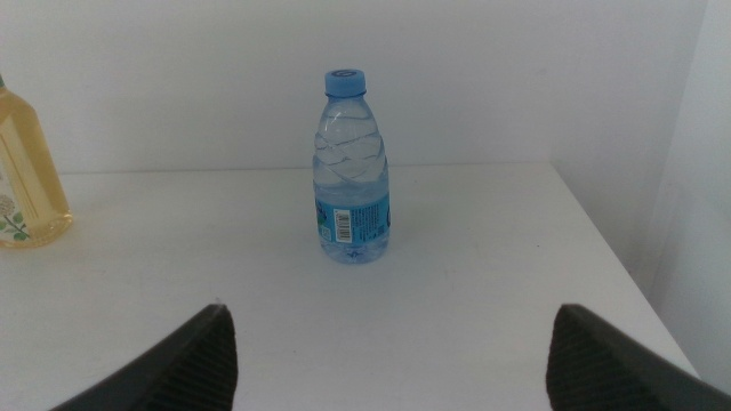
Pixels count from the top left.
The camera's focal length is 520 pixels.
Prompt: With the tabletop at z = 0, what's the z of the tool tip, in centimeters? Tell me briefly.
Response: I'd estimate 18.4 centimetres.

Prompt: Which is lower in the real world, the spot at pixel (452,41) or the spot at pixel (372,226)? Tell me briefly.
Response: It's the spot at pixel (372,226).

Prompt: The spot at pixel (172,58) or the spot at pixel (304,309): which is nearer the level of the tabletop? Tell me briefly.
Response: It's the spot at pixel (304,309).

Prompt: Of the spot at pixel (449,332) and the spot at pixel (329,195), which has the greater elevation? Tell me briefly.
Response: The spot at pixel (329,195) is higher.

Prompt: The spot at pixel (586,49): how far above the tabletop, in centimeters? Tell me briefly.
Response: It's 14.1 centimetres up.

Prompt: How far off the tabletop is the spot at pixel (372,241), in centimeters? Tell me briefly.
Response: It's 3.0 centimetres up.

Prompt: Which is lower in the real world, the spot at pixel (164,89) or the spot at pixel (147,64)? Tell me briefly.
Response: The spot at pixel (164,89) is lower.

